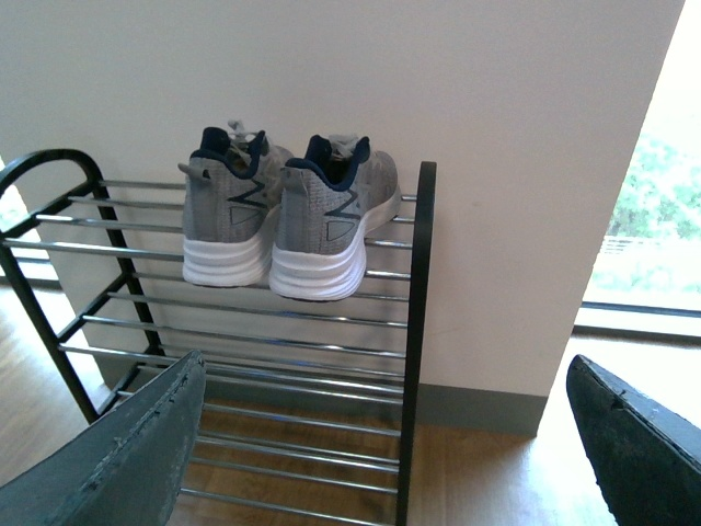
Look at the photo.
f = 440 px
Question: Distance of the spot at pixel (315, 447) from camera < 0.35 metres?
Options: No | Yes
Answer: No

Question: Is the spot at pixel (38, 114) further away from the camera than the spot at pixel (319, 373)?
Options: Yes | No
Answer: No

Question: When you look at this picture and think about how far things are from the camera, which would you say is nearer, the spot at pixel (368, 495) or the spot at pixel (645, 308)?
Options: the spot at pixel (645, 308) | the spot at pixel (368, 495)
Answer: the spot at pixel (368, 495)

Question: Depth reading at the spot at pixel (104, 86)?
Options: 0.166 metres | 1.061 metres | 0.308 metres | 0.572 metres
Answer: 0.572 metres

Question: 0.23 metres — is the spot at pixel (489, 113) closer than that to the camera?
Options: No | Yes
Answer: No

